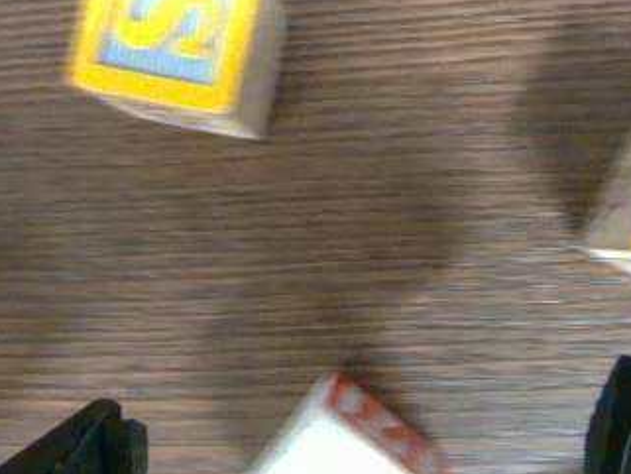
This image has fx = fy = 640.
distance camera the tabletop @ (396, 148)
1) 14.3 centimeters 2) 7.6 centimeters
1

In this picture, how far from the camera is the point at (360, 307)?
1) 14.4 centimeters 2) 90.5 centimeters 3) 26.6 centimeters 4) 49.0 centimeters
1

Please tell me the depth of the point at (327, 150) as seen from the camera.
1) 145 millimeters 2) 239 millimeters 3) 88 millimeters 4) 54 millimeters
1

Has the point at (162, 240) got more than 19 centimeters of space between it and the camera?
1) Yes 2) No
2

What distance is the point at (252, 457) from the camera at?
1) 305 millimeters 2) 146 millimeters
2

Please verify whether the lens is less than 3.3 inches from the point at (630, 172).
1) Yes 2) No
2

